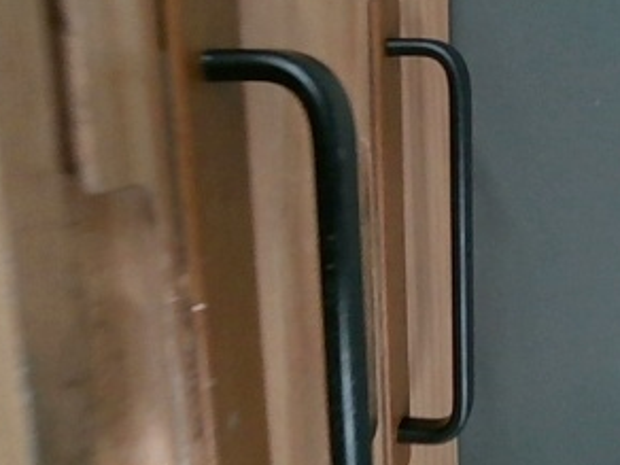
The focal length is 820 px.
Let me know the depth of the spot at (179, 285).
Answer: 18.1 cm
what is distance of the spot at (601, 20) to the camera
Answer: 40.3 cm
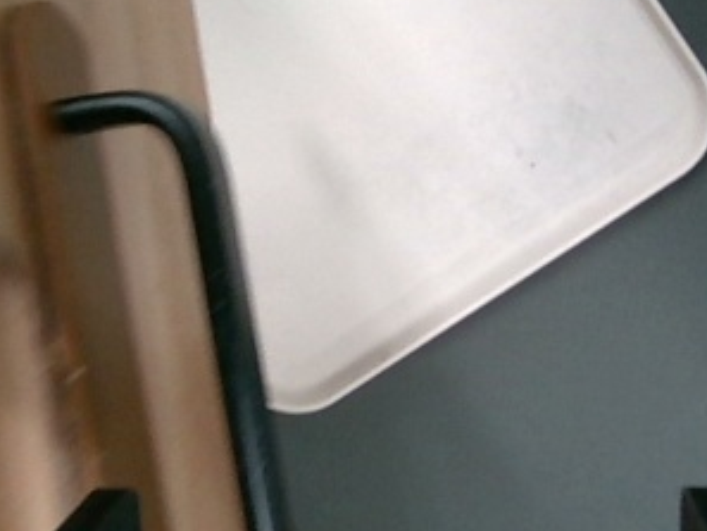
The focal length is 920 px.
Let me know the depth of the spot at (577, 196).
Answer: 43.2 cm
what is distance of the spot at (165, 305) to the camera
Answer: 21.2 cm
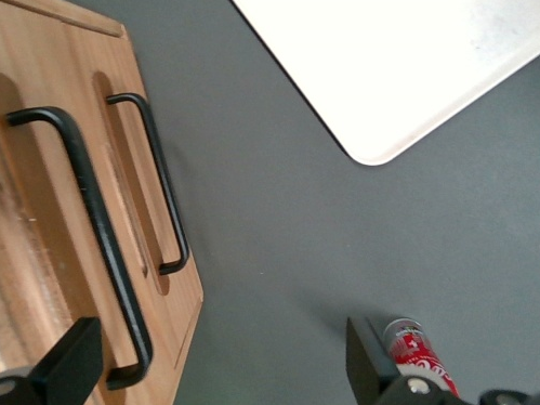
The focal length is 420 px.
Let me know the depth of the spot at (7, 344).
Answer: 18.1 cm
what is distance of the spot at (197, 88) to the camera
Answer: 46.9 cm
